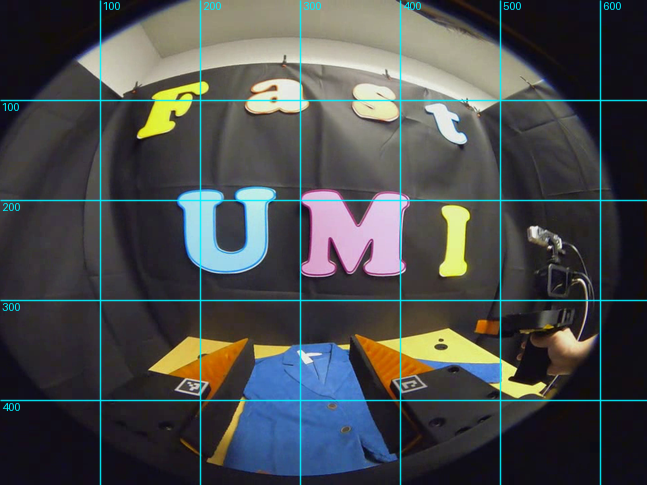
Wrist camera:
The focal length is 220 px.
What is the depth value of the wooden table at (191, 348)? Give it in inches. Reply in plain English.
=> 24 inches from the camera.
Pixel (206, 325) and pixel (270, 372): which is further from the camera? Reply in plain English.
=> Pixel (206, 325) is the farther one.
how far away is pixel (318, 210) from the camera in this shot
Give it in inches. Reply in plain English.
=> About 26 inches from the camera.
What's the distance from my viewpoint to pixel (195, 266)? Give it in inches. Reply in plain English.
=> I'd say 25 inches.
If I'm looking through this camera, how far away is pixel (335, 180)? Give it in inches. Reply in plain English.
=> 27 inches or so.
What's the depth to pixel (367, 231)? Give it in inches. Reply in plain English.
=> I'd say 27 inches.
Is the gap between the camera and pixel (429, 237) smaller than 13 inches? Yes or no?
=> no
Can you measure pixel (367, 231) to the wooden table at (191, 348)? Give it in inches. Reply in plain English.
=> Somewhere around 32 inches.
